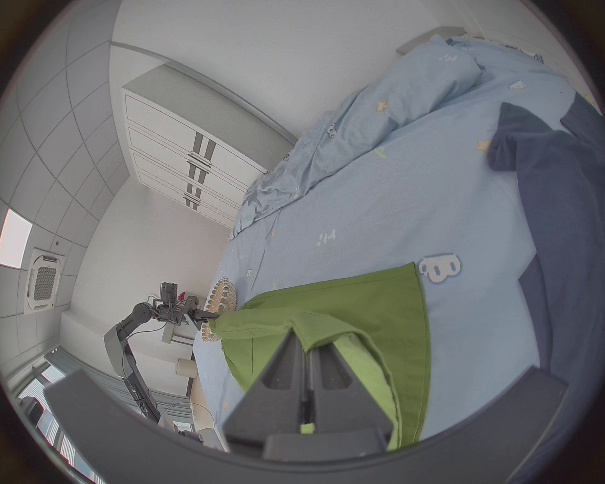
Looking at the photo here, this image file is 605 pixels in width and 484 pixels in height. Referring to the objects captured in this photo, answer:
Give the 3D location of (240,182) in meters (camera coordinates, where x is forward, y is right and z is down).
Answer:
(1.441, -0.581, -0.568)

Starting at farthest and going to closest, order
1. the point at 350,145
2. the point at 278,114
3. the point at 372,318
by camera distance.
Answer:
the point at 278,114 > the point at 350,145 > the point at 372,318

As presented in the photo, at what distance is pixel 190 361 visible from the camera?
92.30 inches

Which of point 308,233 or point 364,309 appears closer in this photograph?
point 364,309

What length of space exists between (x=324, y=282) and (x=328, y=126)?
0.49 meters

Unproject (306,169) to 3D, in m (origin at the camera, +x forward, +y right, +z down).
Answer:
(0.517, 0.016, -0.241)

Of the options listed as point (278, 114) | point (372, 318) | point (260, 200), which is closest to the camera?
point (372, 318)

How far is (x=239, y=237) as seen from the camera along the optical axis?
1096mm

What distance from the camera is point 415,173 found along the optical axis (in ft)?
0.76

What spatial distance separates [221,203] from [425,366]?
215.8 centimetres

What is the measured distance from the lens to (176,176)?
1503 millimetres

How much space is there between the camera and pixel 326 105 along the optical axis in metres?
1.09

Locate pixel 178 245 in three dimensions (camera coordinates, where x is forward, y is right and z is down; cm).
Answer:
(286.3, -252.7, 7.1)

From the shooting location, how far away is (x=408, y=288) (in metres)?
0.17

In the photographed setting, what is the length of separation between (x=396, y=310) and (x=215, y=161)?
5.151ft

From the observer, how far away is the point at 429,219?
189 mm

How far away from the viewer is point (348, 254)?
0.28 meters

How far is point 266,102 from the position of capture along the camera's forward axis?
3.741 ft

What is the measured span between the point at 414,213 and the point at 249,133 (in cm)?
145.4

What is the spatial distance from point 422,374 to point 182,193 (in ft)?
8.34

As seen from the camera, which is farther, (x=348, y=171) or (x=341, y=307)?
(x=348, y=171)

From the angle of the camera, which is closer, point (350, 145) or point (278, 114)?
point (350, 145)

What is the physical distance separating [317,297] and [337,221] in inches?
6.38
